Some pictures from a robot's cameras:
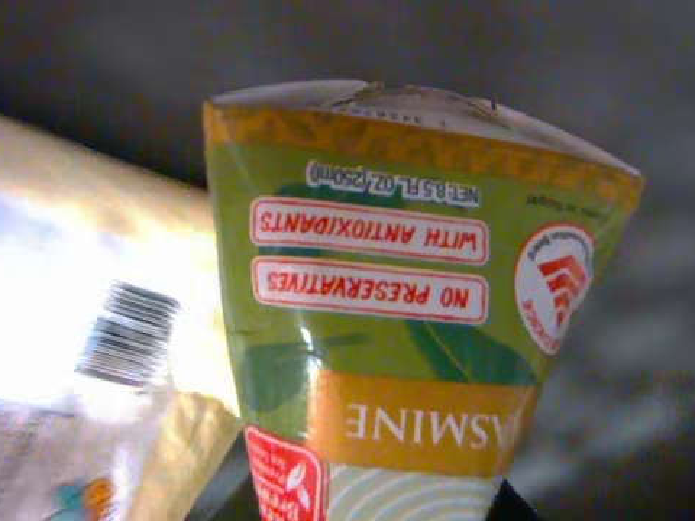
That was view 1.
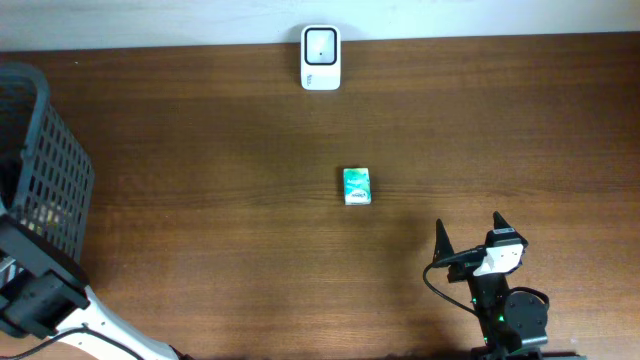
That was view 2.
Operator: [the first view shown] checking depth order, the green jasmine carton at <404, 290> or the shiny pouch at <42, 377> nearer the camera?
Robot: The green jasmine carton
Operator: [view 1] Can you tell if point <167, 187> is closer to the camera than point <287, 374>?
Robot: Nope
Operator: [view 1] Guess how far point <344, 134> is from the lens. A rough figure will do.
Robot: 62 millimeters
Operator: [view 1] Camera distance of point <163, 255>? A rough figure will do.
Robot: 116 millimeters
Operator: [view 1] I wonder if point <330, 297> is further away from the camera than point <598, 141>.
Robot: Nope
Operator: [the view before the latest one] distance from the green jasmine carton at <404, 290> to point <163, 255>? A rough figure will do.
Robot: 76 millimeters
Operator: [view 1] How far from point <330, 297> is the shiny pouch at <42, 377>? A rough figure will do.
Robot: 88 millimeters
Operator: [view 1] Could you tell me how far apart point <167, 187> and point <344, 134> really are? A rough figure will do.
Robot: 71 millimeters
